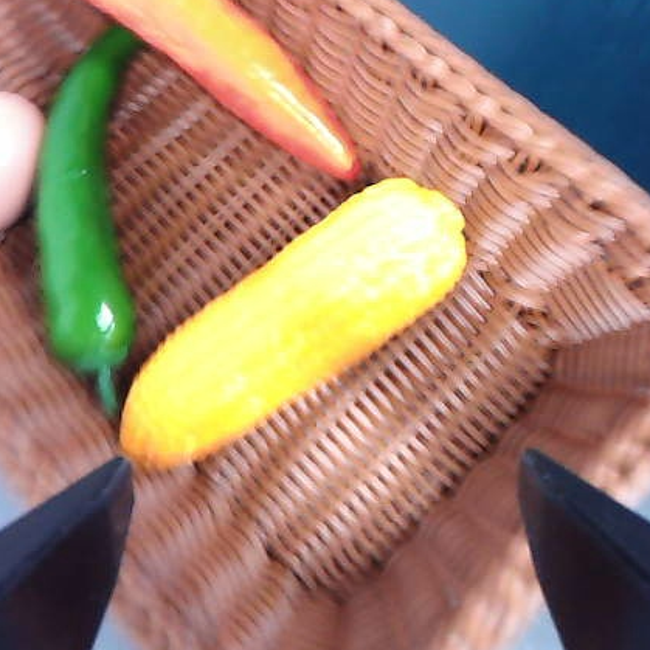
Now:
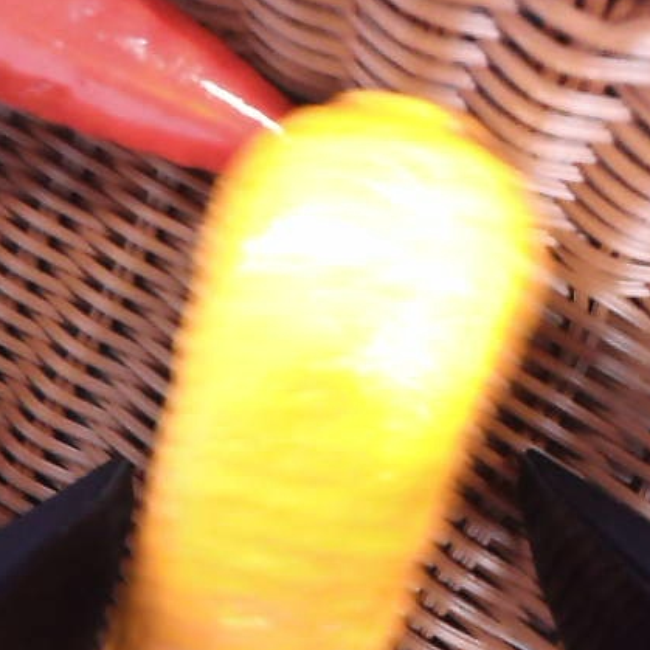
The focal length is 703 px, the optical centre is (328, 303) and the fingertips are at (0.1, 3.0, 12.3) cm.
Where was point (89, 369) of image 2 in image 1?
[206, 242]
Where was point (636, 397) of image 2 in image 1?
[472, 318]
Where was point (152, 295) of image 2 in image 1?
[252, 214]
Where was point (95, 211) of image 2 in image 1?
[235, 167]
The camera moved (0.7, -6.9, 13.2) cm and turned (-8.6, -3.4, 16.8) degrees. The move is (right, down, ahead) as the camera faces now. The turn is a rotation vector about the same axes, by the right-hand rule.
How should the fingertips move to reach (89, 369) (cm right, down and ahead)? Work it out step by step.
Match in image 1: (206, 242)
Lens distortion: small
Corrected for the turn = (206, 242) rotated by (8.6, 3.4, -16.8) degrees = (218, 169)
Shift in y = 169 - 369 = -200 px
Pixels from centre = 169 - 303 = -134 px
Depth = (focal length * move down - pixels from centre * move ahead) / shift = (703 * (-6.9) - (-134) * 13.2) / (-200) = (-4850.7 - (-1768.8)) / (-200) = -3081.9 / (-200) = 15.4 cm
Right of the camera = (x - centre x) * depth / focal length = (89 - 328) * 15.4 / 703 = -5.2 cm
Down from the camera = (y - centre y) * depth / focal length = (369 - 303) * 15.4 / 703 = 1.4 cm
From the fingertips = (right, down, depth) - fingertips = (-5.2, 1.4, 15.4) - (0.1, 3.0, 12.3) = (-5.3, -1.6, 3.1) cm
Would the fingertips close on that exact spot? no
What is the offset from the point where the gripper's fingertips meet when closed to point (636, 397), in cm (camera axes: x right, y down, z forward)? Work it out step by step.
Match in image 1: (472, 318)
Lens distortion: small
Corrected for the turn = (472, 318) rotated by (8.6, 3.4, -16.8) degrees = (500, 163)
Shift in y = 163 - 397 = -234 px
Pixels from centre = 163 - 303 = -140 px
Depth = (focal length * move down - pixels from centre * move ahead) / shift = (703 * (-6.9) - (-140) * 13.2) / (-234) = (-4850.7 - (-1848)) / (-234) = -3002.7 / (-234) = 12.8 cm
Right of the camera = (x - centre x) * depth / focal length = (636 - 328) * 12.8 / 703 = 5.6 cm
Down from the camera = (y - centre y) * depth / focal length = (397 - 303) * 12.8 / 703 = 1.7 cm
From the fingertips = (right, down, depth) - fingertips = (5.6, 1.7, 12.8) - (0.1, 3.0, 12.3) = (5.5, -1.3, 0.5) cm
Would the fingertips close on that exact spot? no
